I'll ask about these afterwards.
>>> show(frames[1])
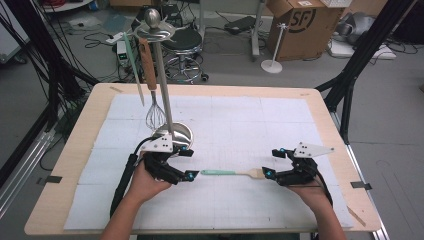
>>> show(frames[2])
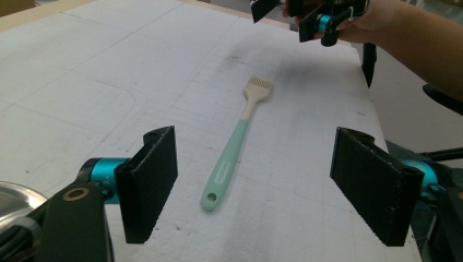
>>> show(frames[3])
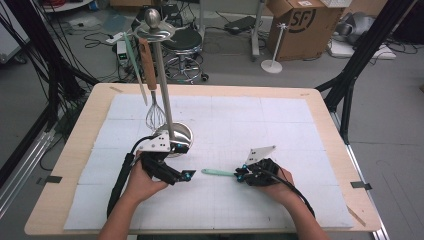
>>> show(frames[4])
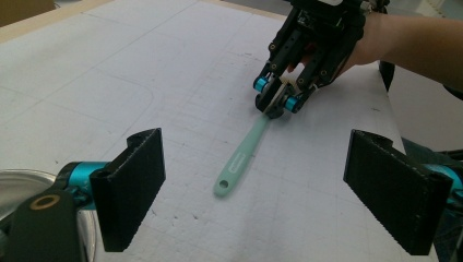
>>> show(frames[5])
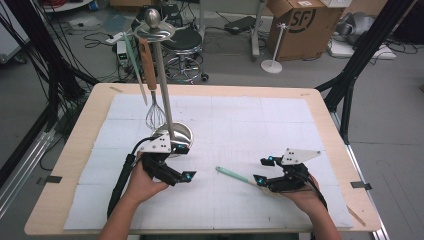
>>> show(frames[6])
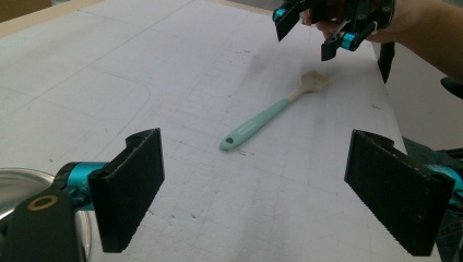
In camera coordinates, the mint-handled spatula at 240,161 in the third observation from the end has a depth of 220 millimeters.
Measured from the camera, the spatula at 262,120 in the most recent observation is 257 millimeters away.
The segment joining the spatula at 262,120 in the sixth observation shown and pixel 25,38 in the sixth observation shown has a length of 334 millimeters.
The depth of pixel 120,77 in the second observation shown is 285 millimeters.
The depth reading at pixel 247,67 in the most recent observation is 335 millimeters.
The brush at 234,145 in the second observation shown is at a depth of 234 millimeters.
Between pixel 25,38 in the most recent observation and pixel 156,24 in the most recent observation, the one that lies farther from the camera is pixel 156,24 in the most recent observation.
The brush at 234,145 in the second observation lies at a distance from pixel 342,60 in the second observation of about 311 millimeters.
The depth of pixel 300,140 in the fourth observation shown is 249 millimeters.
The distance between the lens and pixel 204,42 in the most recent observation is 373 millimeters.
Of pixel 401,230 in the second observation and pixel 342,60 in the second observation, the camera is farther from pixel 342,60 in the second observation.
